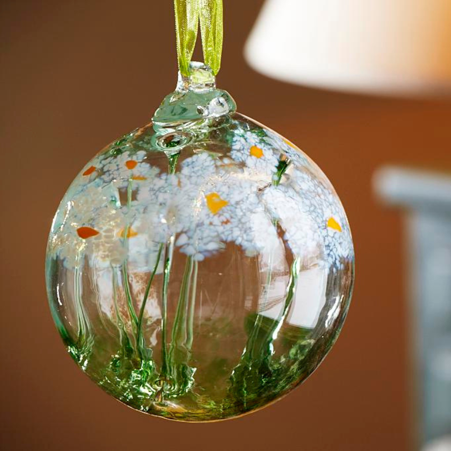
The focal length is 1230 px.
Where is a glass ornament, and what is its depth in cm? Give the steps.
Location: (200, 260)
Edge pixels: (186, 420), (211, 71)
Span in the image = √((211 - 186)² + (420 - 71)²) = 350 px
Actual span ≈ 11.3 cm
Distance from the camera = focal length × actual span / span in the image = 1230 × 11.3 / 350 = 39.7 cm
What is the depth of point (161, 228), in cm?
38.5
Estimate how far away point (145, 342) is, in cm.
39.1
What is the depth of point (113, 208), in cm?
39.4
